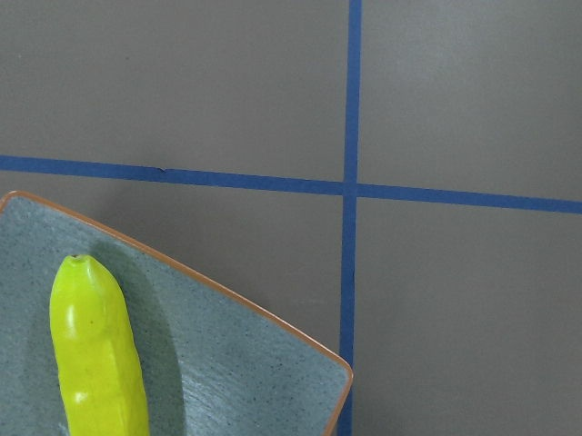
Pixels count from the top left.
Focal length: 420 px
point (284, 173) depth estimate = 0.307 metres.
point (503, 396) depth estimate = 0.310 metres.
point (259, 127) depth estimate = 0.308 metres.
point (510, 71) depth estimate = 0.345 metres.
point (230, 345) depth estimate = 0.240 metres.
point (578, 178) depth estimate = 0.342 metres.
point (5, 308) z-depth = 0.222 metres.
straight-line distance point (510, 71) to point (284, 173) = 0.208 metres.
